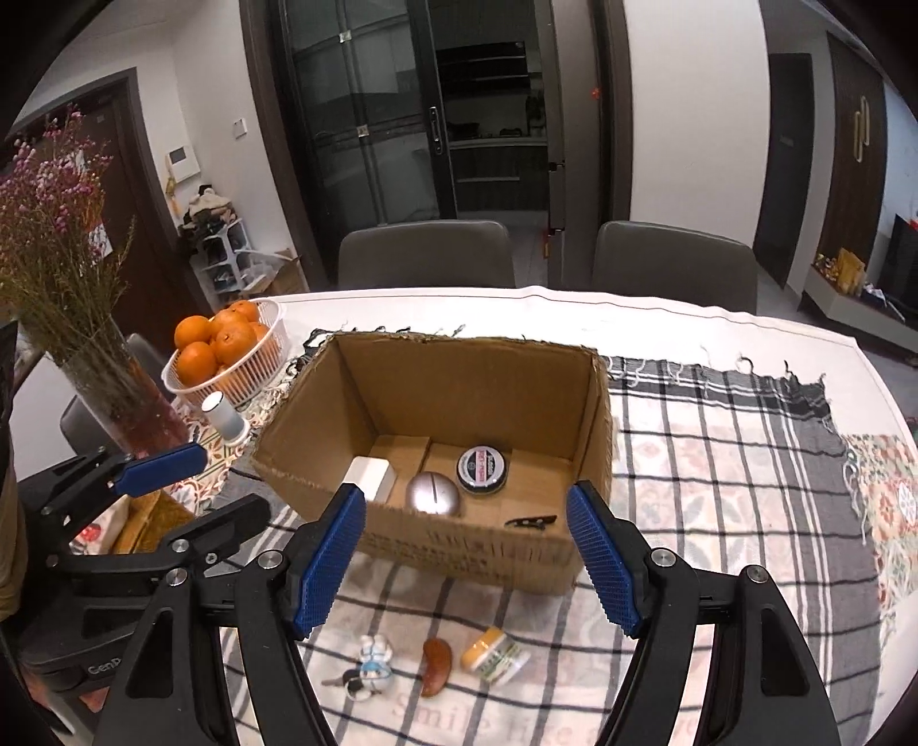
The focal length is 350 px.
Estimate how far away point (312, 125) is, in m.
1.17
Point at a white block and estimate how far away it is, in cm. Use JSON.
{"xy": [370, 478], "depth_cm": 32.9}
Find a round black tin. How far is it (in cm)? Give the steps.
Position in the image: (483, 469)
Edge pixels: (456, 470), (507, 470)
Span in pixels = 507 - 456 = 51 px
Physical span ≈ 4.9 cm
Depth = focal length × physical span / span in pixels = 350 × 4.9 / 51 = 33.6 cm
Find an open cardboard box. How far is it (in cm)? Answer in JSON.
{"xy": [459, 551], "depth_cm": 20.5}
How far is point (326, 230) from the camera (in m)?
1.60
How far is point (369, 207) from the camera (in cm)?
147.0
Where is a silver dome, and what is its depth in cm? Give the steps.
Position in the image: (434, 495)
Edge pixels: (406, 489), (459, 496)
Span in pixels = √((459 - 406)² + (496 - 489)²) = 53 px
Physical span ≈ 5.0 cm
Depth = focal length × physical span / span in pixels = 350 × 5.0 / 53 = 33.0 cm
